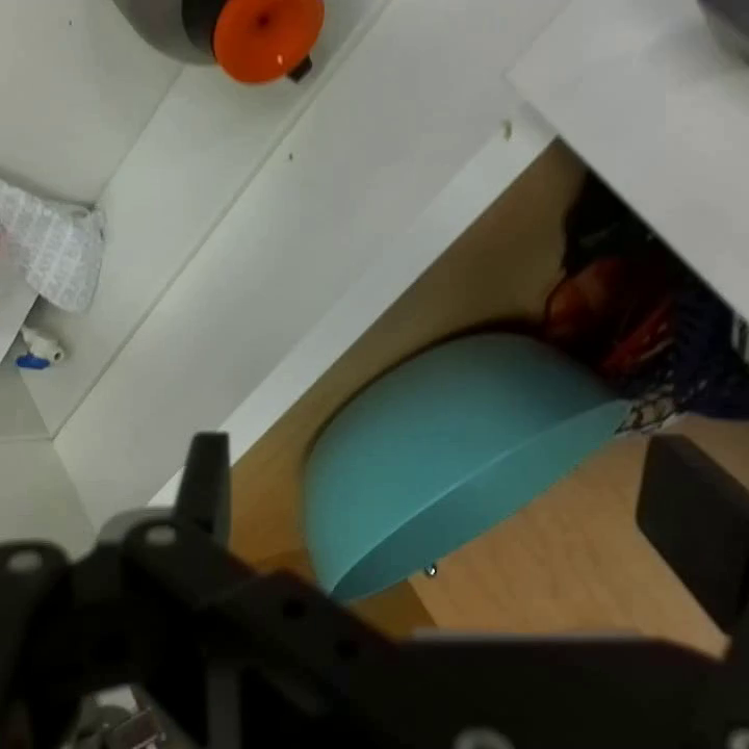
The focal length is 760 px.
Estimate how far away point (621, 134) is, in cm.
23.6
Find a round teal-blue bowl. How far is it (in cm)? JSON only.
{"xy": [484, 417], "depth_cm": 30.3}
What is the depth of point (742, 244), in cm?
21.5
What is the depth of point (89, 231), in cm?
85.0
